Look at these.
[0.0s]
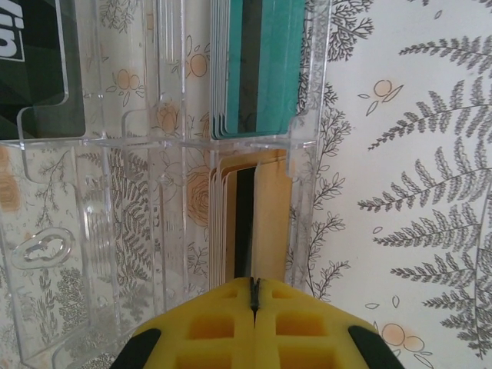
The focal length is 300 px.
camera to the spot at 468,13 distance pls about 11.7 centimeters
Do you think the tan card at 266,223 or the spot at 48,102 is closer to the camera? the spot at 48,102
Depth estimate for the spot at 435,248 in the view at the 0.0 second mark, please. about 13.9 centimeters
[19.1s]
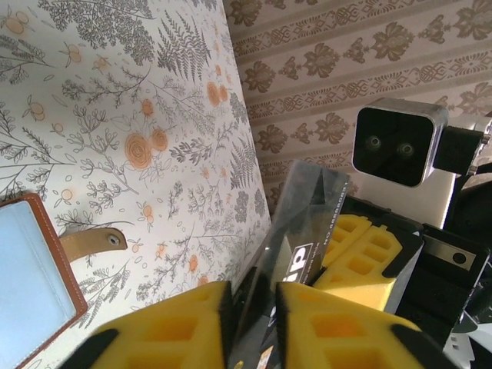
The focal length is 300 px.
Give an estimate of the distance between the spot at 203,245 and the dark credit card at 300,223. about 34.1 centimeters
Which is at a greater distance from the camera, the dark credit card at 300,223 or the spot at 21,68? the spot at 21,68
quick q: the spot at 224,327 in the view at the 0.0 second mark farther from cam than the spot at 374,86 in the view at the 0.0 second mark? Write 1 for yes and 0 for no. 0
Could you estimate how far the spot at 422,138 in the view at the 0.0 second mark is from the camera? about 13.3 centimeters
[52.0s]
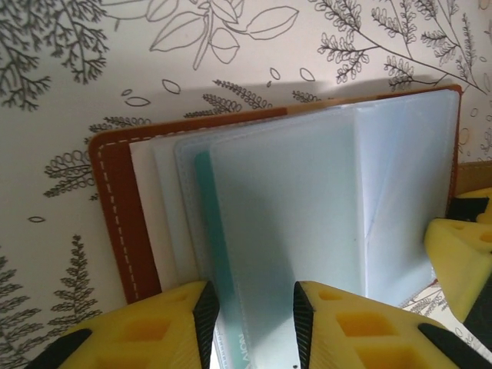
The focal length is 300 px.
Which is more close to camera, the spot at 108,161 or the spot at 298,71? the spot at 108,161
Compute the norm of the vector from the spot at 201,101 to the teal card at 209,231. about 3.9 centimeters
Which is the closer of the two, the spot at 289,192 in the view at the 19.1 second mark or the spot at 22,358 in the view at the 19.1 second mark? the spot at 289,192 in the view at the 19.1 second mark
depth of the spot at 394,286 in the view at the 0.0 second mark about 15.1 centimeters
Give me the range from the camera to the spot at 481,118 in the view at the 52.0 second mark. about 16.0 centimeters
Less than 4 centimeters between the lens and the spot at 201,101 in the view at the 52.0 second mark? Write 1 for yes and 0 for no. 0
